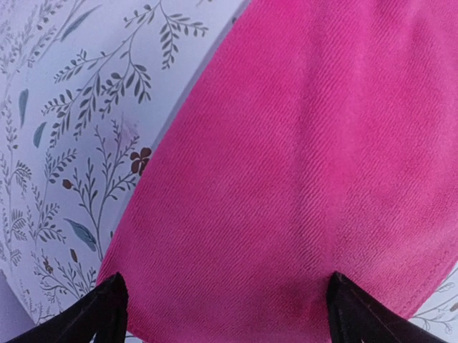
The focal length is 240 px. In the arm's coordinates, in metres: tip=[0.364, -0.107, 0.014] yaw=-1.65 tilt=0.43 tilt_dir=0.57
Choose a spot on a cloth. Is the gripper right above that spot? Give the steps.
Cloth: pixel (286, 179)
Where the gripper would land: (233, 280)
Offset right in the image ≈ 0.020 m
Offset up in the image ≈ 0.047 m
Image right, in the arm's axes = (cos(yaw), sin(yaw)) = (cos(-1.65), sin(-1.65)) = (-0.079, -0.997)
Image up, in the arm's axes = (-sin(yaw), cos(yaw)) = (0.997, -0.079)
Move = offset right × image right + offset up × image up = 0.020 × (-0.079, -0.997) + 0.047 × (0.997, -0.079) = (0.045, -0.024) m
Goal = tip + move = (0.364, -0.107) + (0.045, -0.024) = (0.409, -0.131) m
Distance to move = √(0.045² + (-0.024)²) = 0.051 m
Lined up (within 0.02 m)? 0.051 ≥ 0.02, so no
